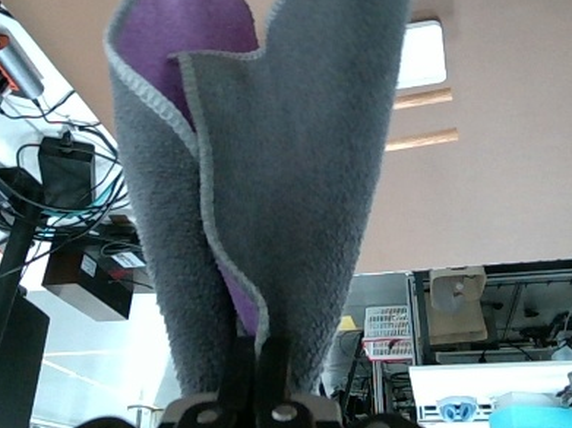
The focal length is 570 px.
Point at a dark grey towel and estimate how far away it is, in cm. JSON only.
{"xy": [284, 135], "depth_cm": 17.1}
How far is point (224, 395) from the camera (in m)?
0.127
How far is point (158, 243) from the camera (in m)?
0.163
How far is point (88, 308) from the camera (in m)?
1.189
